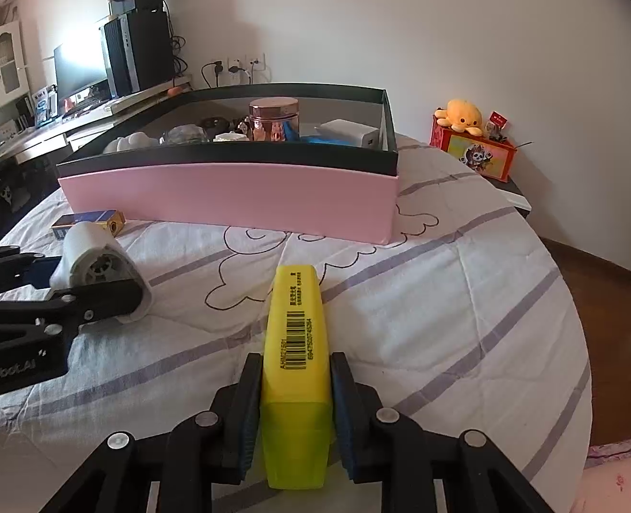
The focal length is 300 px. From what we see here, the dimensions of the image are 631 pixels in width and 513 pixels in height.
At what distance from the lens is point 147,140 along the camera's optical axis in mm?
219

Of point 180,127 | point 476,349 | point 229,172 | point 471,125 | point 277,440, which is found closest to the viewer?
point 277,440

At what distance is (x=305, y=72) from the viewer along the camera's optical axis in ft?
3.583

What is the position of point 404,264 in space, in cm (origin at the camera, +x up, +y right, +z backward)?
(-0.4, 5.1, -16.2)

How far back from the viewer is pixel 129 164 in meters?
0.172

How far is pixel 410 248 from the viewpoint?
17.3 cm

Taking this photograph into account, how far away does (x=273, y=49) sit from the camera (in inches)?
40.77

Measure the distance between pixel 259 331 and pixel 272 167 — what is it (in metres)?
0.089

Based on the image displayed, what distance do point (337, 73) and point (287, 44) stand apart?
24.7 cm

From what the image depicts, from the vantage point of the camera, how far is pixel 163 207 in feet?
0.628

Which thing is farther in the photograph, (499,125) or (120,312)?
(499,125)

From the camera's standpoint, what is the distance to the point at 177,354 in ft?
0.387

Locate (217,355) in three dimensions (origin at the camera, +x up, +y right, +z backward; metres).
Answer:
(-0.043, -0.042, -0.119)

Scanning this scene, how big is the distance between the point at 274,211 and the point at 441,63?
1.231m

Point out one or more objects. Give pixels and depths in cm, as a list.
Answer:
- yellow highlighter (297, 340): 10.9 cm

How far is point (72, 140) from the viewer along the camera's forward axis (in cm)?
80.7

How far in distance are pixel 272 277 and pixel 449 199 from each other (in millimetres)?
159

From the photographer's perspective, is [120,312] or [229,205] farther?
[229,205]
